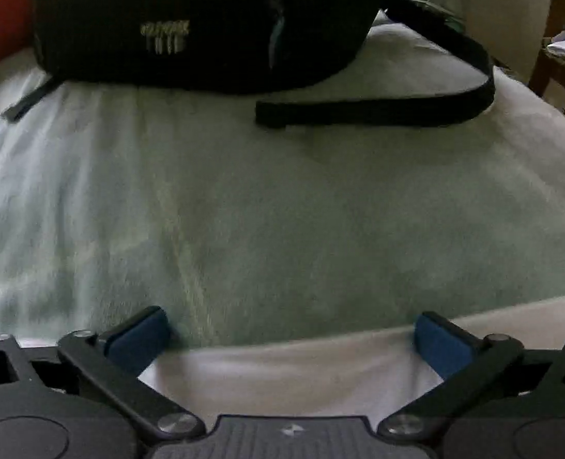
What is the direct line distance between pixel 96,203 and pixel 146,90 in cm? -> 11.7
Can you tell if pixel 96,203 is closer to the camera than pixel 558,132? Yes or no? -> Yes
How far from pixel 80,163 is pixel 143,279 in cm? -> 10.5
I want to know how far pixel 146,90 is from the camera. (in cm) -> 26.4
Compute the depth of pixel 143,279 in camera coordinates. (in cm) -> 15.8
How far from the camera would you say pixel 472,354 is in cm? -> 8.4
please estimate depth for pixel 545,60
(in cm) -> 58.8
